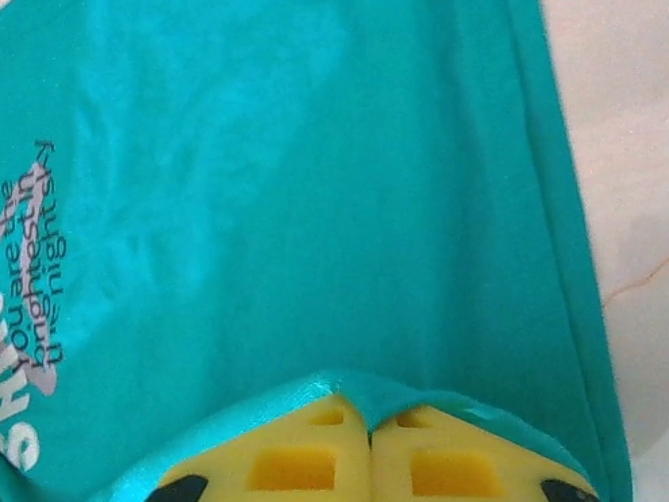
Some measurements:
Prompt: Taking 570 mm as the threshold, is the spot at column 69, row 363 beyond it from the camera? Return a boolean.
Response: False

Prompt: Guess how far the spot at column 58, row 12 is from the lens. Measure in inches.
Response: 12.2 in.

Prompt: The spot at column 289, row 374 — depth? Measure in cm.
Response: 22.5 cm.

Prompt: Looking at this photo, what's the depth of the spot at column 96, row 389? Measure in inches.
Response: 11.5 in.

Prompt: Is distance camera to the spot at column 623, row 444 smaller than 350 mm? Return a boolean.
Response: True

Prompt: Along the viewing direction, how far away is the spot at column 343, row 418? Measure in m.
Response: 0.082 m.

